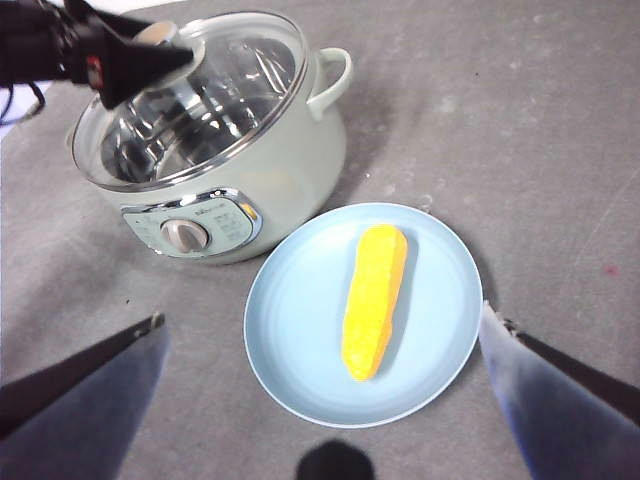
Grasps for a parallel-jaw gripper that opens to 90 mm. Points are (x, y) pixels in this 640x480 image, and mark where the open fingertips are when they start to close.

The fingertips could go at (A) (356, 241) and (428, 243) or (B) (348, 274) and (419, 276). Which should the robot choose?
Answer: B

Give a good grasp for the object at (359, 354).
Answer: [[343, 304], [410, 311]]

